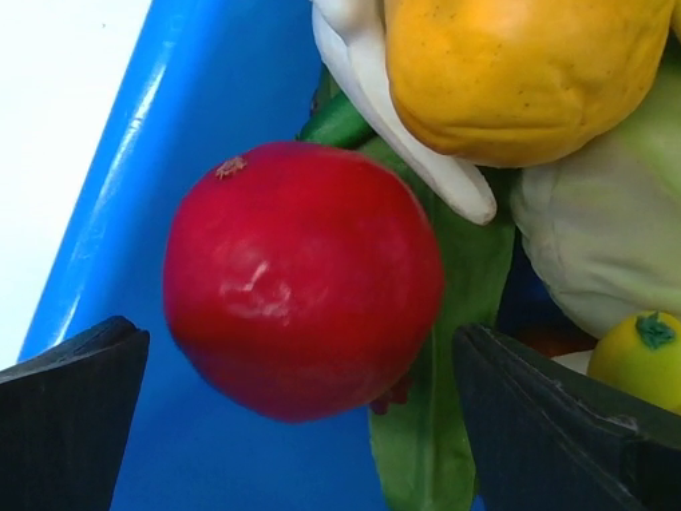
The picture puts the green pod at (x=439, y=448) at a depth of 18.0 cm.
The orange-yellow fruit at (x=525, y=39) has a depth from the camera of 9.1 cm.
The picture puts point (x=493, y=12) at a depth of 9.1 cm.
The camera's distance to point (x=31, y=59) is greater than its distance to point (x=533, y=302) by 5.6 cm.
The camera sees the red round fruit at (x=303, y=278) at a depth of 11.5 cm.
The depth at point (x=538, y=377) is 10.1 cm.
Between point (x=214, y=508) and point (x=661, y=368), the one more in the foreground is point (x=661, y=368).
